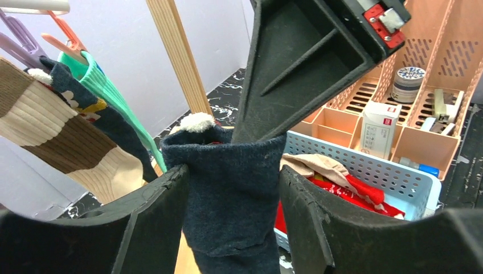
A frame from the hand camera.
If the gripper shifted slightly right, as seen from its camera, would its distance to the purple clip at 25,52 become larger or smaller? larger
Reading the image from its top edge downward, does the brown-and-beige sock at 43,125 come after the purple clip at 25,52? yes
If someone said the camera shows the purple clip at 25,52 on the gripper's right, would you agree or disagree? disagree
